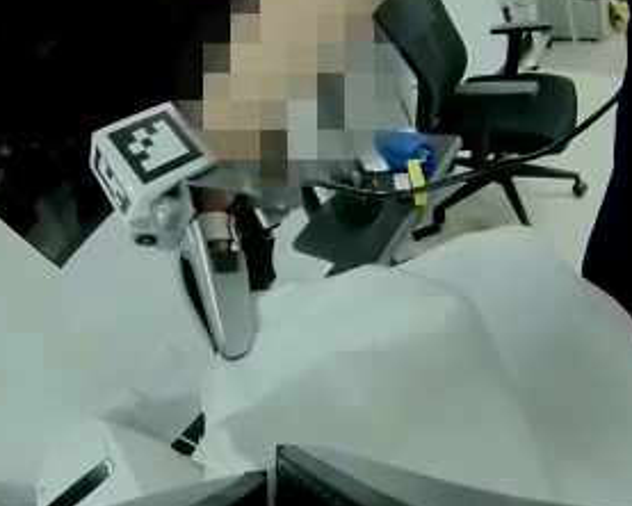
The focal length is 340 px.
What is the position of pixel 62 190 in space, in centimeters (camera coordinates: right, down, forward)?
(-29.8, -8.2, 34.4)

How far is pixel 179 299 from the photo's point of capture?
0.97 metres

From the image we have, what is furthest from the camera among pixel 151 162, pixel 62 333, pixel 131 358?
pixel 131 358

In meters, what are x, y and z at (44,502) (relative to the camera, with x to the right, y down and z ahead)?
(-0.736, 0.689, 0.626)

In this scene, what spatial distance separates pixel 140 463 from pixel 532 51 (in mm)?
3125

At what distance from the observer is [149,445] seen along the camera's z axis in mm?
846

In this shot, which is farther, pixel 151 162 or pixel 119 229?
pixel 119 229

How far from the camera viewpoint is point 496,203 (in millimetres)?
1437

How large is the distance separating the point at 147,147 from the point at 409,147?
0.71m

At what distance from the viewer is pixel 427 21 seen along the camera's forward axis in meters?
1.17

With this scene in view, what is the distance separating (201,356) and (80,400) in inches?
16.36

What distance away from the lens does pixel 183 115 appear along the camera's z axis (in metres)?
0.24

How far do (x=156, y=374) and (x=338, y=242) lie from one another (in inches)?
28.66

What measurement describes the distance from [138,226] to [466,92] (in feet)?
3.38

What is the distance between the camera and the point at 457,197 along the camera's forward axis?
4.758ft

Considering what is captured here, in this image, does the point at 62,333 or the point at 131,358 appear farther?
the point at 131,358

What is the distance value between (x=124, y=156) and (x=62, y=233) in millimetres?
234

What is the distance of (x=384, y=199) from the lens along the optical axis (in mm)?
794

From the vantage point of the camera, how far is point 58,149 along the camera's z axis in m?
0.33

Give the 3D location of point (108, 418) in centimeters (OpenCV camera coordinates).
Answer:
(-64.7, 52.0, 88.6)

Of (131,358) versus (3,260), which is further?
(131,358)

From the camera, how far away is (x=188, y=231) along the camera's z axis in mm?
235

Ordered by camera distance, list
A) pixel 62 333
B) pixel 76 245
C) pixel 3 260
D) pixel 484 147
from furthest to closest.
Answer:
pixel 484 147 → pixel 62 333 → pixel 3 260 → pixel 76 245
